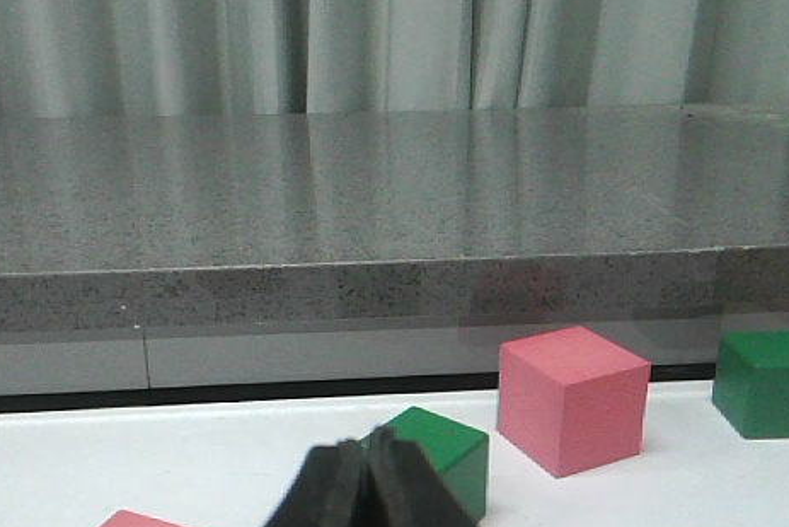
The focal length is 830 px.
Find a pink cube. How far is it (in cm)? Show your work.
Position in the image: (571, 396)
Edges: (500, 399), (645, 402)
Span in the image = √((645 - 500)² + (402 - 399)²) = 145 px
Physical span ≈ 8.1 cm
Depth = focal length · physical span / span in the image = 830 · 8.1 / 145 = 46.4 cm
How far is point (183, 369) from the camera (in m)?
0.560
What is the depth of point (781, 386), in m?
0.491
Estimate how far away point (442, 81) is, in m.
1.124
